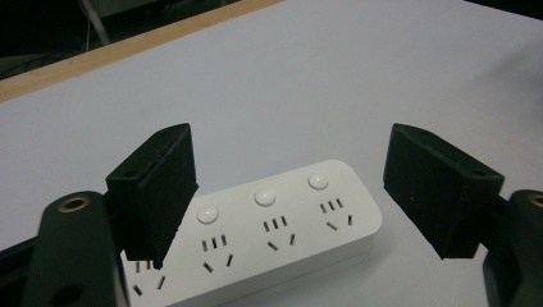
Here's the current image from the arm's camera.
**Question:** Could you work out the distance between the unlabelled white power strip at x=269, y=233 and the point at x=534, y=141?
**Answer:** 28.4 centimeters.

**Question:** Distance of the point at x=48, y=123 relative to the point at x=181, y=60?
**Answer:** 17.5 centimeters.

**Question:** From the camera, how far is the unlabelled white power strip at x=269, y=233?
**Answer:** 18.6 centimeters.

**Question:** For this image, is the camera closer to the point at x=273, y=253 or not, when compared with the point at x=17, y=92?
**Answer:** Yes.

**Question:** I want the depth gap: how far behind the point at x=526, y=172 is the point at x=48, y=123?
**Answer:** 5.9 centimeters.

**Question:** Estimate the distance that separates the point at x=273, y=253 and the point at x=273, y=82.
**Answer:** 23.1 centimeters.

**Question:** Under 60 centimeters from the camera, the point at x=534, y=141?
**Answer:** Yes.

